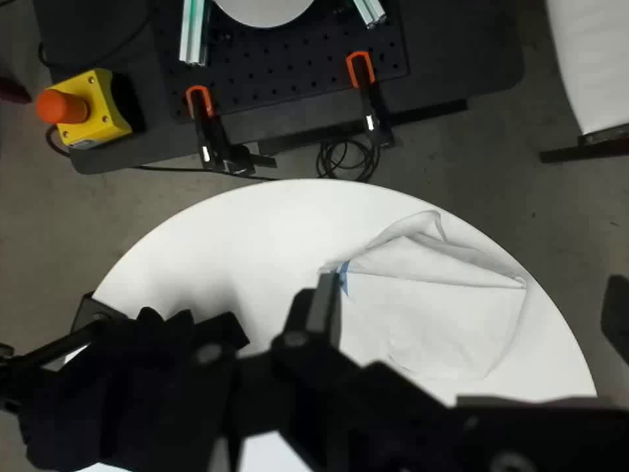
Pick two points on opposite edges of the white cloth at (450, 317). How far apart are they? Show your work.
Actual span ≈ 24.7 cm
Edges: (362, 250), (502, 357)
Apparent span = √((502 − 362)² + (357 − 250)²) = 176 px
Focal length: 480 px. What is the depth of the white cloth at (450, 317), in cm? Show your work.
Depth = focal length × actual span ÷ apparent span = 480 × 24.7 ÷ 176 = 67.4 cm
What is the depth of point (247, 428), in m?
0.11
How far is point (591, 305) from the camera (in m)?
1.46
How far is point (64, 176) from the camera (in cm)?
160.1
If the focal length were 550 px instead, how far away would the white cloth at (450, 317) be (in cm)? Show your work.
Depth = focal length × actual span ÷ apparent span = 550 × 24.7 ÷ 176 = 77.2 cm
